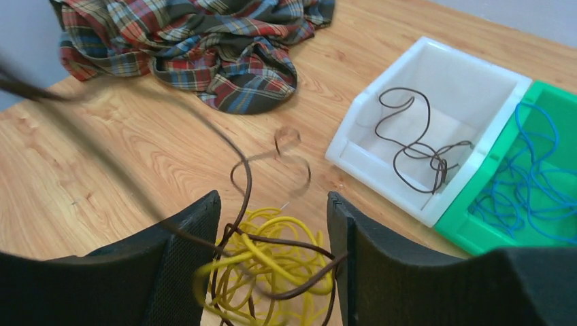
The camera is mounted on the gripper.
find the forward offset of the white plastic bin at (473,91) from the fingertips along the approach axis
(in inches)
That'd be 7.4 in.
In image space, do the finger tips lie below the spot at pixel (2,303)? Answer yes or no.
No.
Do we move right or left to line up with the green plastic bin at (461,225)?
Easy: right.
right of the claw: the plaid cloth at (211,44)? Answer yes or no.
no
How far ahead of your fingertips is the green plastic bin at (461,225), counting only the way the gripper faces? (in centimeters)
That'd be 3.5 cm.
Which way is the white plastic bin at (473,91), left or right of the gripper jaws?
Right.
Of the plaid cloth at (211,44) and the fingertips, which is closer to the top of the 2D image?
The plaid cloth at (211,44) is nearer the top of the 2D image than the fingertips.
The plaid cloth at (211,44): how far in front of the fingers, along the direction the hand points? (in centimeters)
The plaid cloth at (211,44) is 27.4 cm ahead.
